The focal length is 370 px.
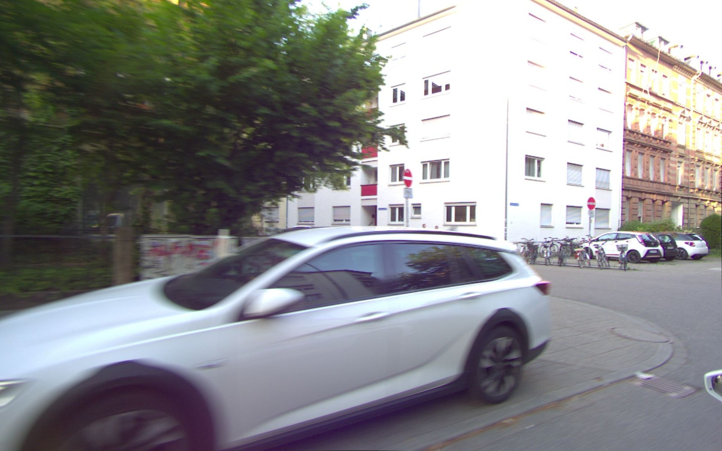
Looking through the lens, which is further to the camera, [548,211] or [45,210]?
[548,211]

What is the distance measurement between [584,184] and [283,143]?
82.7 feet

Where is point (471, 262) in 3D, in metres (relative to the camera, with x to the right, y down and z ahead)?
(0.98, 0.29, 3.35)

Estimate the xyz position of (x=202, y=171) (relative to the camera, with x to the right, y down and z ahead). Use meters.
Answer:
(-2.95, -1.00, 6.79)

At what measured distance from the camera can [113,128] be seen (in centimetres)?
616

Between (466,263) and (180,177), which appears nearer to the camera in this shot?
(466,263)

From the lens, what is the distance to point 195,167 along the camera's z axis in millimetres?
6969

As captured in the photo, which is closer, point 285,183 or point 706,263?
point 285,183

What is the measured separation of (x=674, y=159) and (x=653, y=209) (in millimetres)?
6453

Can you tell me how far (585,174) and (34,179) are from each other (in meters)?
29.4

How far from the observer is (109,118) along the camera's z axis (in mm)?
5547

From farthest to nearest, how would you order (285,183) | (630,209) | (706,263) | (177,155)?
(630,209), (706,263), (285,183), (177,155)

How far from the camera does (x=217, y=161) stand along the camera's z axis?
6.79 m

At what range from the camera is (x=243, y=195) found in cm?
669

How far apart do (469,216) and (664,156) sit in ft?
73.2

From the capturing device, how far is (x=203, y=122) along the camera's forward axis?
20.6 ft

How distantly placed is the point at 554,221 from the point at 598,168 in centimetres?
665

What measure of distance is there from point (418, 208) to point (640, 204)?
19609mm

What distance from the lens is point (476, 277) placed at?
328 cm

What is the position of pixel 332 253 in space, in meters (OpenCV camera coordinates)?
(-0.23, 0.18, 2.74)

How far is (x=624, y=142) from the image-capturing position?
94.0 ft

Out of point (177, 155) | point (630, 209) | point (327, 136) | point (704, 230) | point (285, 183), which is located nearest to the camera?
point (177, 155)

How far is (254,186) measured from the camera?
7.38 m
